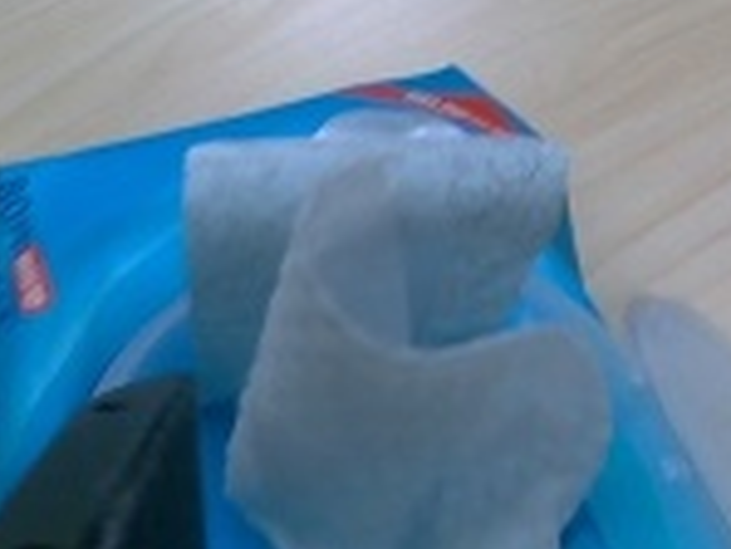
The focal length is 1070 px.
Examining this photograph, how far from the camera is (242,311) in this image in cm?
12.8

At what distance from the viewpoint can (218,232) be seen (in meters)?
0.121

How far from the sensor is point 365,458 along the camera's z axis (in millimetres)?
113

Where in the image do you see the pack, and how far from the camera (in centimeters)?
(41, 247), 16.6 centimeters

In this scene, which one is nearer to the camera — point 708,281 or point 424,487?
point 424,487

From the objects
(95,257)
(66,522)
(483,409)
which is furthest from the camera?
(95,257)

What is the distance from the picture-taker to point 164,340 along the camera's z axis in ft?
0.477

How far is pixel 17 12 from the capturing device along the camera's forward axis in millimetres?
318

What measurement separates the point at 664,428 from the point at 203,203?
0.064 metres

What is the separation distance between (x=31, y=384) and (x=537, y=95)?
164 mm

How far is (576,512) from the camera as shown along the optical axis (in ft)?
0.413

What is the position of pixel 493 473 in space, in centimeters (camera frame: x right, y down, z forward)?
(1.4, 2.2, 11.6)

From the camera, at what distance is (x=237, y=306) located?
12.7 cm

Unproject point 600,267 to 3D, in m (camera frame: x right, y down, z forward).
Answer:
(0.054, -0.001, 0.243)

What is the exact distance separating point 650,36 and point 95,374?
188 millimetres

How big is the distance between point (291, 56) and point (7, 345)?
0.155 metres

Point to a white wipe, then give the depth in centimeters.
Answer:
[409, 409], 11.1 centimeters

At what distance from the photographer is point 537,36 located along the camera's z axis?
288 millimetres
